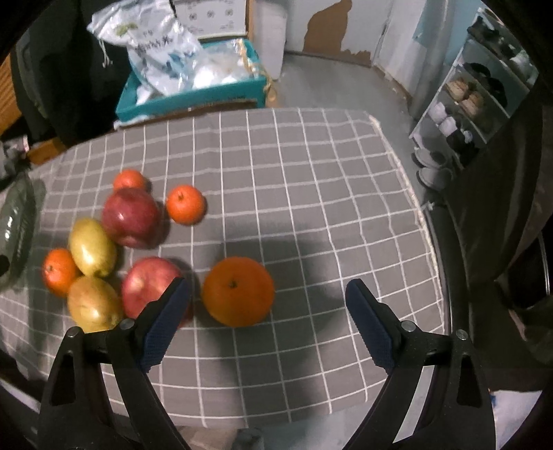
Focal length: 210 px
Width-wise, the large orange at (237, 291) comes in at 6 cm.
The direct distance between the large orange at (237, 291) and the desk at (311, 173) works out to 18 cm.
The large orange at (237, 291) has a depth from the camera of 17 cm.
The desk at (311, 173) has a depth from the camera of 27 cm.
